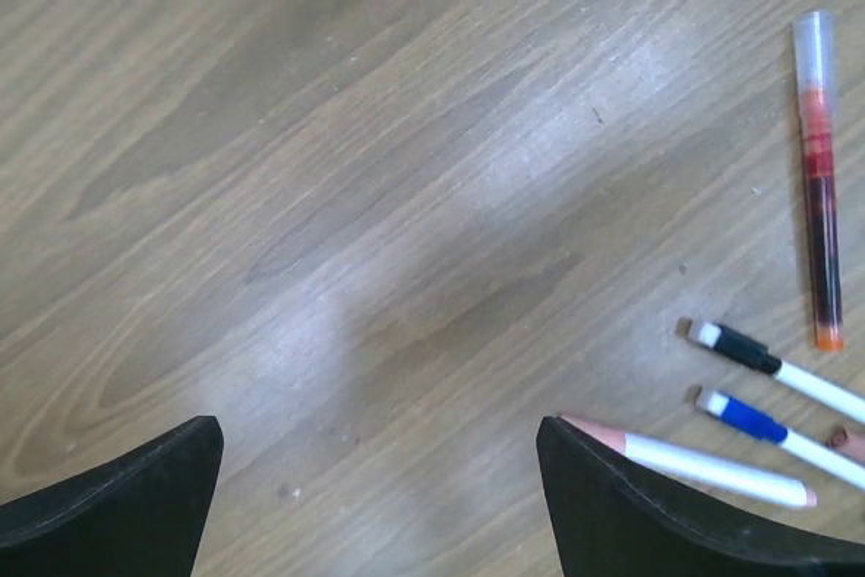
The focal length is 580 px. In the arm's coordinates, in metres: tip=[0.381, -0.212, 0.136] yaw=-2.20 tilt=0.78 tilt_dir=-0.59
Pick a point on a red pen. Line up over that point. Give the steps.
Red pen: at (818, 191)
Spot straight below the gripper: (396, 374)
Error right in the image ≈ 0.181 m
Error up in the image ≈ 0.081 m
Image right, in the arm's axes = (cos(yaw), sin(yaw)) = (cos(-2.20), sin(-2.20)) = (-0.589, -0.808)
Image up, in the arm's axes = (-sin(yaw), cos(yaw)) = (0.808, -0.589)
Move = error right * image right + error up * image up = 0.181 * (-0.589, -0.808) + 0.081 * (0.808, -0.589) = (-0.041, -0.194) m
New position = tip + move = (0.381, -0.212) + (-0.041, -0.194) = (0.340, -0.406) m
Distance to move = sqrt((-0.041)^2 + (-0.194)^2) = 0.198 m
Lined up already (within 0.02 m)? 0.198 >= 0.02, so no
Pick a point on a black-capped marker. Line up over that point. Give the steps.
Black-capped marker: at (750, 352)
Spot straight below the gripper: (396, 374)
Error right in the image ≈ 0.154 m
Error up in the image ≈ 0.012 m
Image right, in the arm's axes = (cos(yaw), sin(yaw)) = (cos(-2.20), sin(-2.20)) = (-0.589, -0.808)
Image up, in the arm's axes = (-sin(yaw), cos(yaw)) = (0.808, -0.589)
Move = error right * image right + error up * image up = 0.154 * (-0.589, -0.808) + 0.012 * (0.808, -0.589) = (-0.081, -0.132) m
New position = tip + move = (0.381, -0.212) + (-0.081, -0.132) = (0.300, -0.344) m
Distance to move = sqrt((-0.081)^2 + (-0.132)^2) = 0.155 m
Lined up already (within 0.02 m)? 0.155 >= 0.02, so no
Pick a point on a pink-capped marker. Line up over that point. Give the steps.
Pink-capped marker: at (706, 467)
Spot straight below the gripper: (396, 374)
Error right in the image ≈ 0.142 m
Error up in the image ≈ -0.042 m
Image right, in the arm's axes = (cos(yaw), sin(yaw)) = (cos(-2.20), sin(-2.20)) = (-0.589, -0.808)
Image up, in the arm's axes = (-sin(yaw), cos(yaw)) = (0.808, -0.589)
Move = error right * image right + error up * image up = 0.142 * (-0.589, -0.808) + (-0.042) * (0.808, -0.589) = (-0.118, -0.090) m
New position = tip + move = (0.381, -0.212) + (-0.118, -0.090) = (0.263, -0.302) m
Distance to move = sqrt((-0.118)^2 + (-0.090)^2) = 0.148 m
Lined up already (within 0.02 m)? 0.148 >= 0.02, so no
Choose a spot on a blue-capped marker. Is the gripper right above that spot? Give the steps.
Blue-capped marker: at (761, 425)
Spot straight below the gripper: (396, 374)
Error right in the image ≈ 0.163 m
Error up in the image ≈ -0.021 m
Image right, in the arm's axes = (cos(yaw), sin(yaw)) = (cos(-2.20), sin(-2.20)) = (-0.589, -0.808)
Image up, in the arm's axes = (-sin(yaw), cos(yaw)) = (0.808, -0.589)
Move = error right * image right + error up * image up = 0.163 * (-0.589, -0.808) + (-0.021) * (0.808, -0.589) = (-0.113, -0.119) m
New position = tip + move = (0.381, -0.212) + (-0.113, -0.119) = (0.268, -0.331) m
Distance to move = sqrt((-0.113)^2 + (-0.119)^2) = 0.164 m
Lined up (within 0.02 m)? 0.164 >= 0.02, so no
